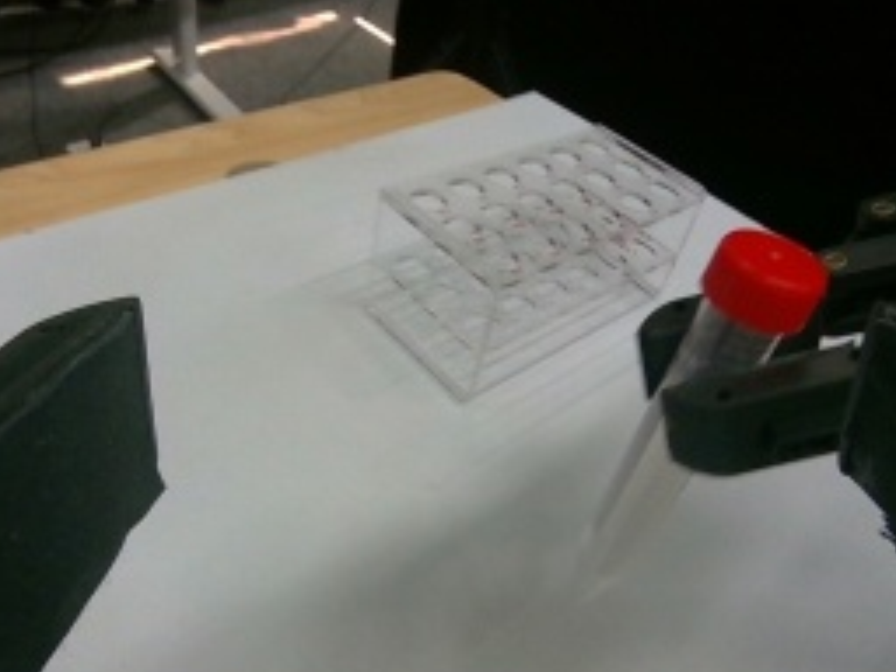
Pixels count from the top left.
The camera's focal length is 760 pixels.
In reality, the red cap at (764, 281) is twenty millimetres wide.
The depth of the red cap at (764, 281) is one hundred thirty-eight millimetres.
